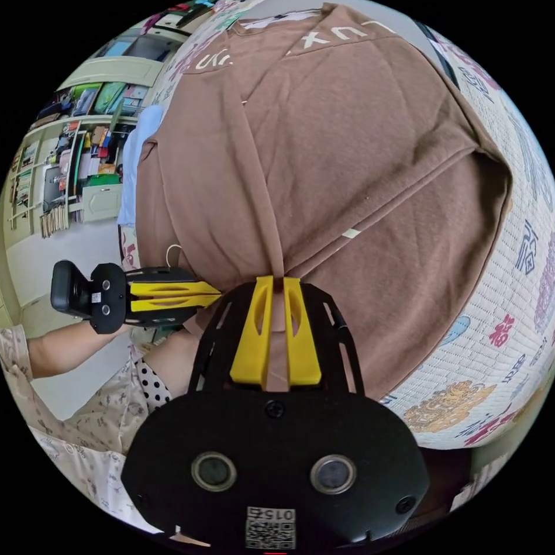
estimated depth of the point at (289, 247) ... 0.226 m.
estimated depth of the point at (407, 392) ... 0.221 m.
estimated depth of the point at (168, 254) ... 0.402 m.
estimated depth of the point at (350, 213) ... 0.177 m.
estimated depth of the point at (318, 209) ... 0.198 m.
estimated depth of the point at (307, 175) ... 0.192 m.
